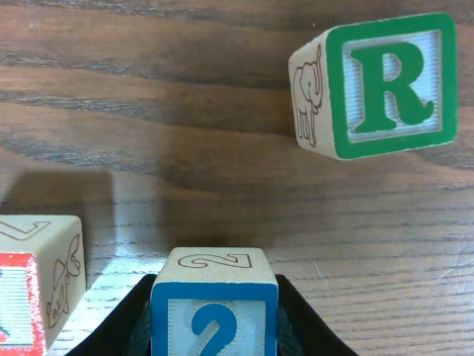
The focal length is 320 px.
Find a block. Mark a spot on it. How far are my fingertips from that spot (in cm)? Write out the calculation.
Where the fingertips would meet: at (207, 292), depth ~ 9.5 cm
Block: at (373, 69), depth ~ 7.1 cm
Ahead = object depth - fingertip depth = 7.1 - 9.5 = -2.4 cm
Right of the fingertips ~ 3.7 cm
Down from the fingertips ~ -5.8 cm
Total distance = sqrt(ahead**2 + right**2 + down**2) = sqrt((-2.4)**2 + 3.7**2 + (-5.8)**2) = 7.3 cm
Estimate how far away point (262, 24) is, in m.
0.097
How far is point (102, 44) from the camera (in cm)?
9.7
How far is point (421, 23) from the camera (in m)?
0.070
